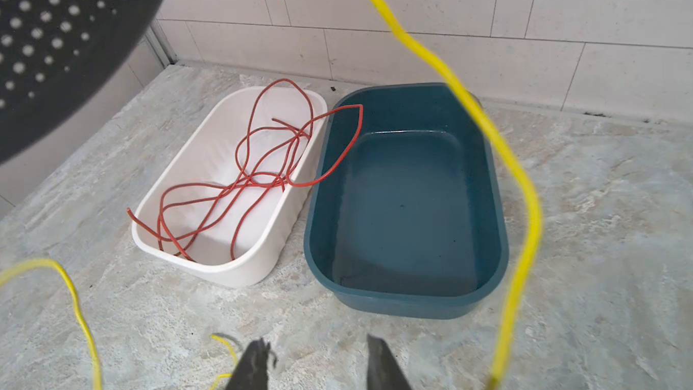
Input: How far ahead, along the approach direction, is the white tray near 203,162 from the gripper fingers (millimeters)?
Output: 341 mm
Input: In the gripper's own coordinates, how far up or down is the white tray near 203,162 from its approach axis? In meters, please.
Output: down 0.112 m
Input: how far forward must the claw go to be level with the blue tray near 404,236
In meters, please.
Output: 0.224 m
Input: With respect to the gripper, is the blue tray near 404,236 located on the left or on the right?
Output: right
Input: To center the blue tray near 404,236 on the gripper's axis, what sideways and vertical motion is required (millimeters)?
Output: right 94 mm and down 136 mm
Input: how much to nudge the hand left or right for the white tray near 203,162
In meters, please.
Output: left 0.143 m
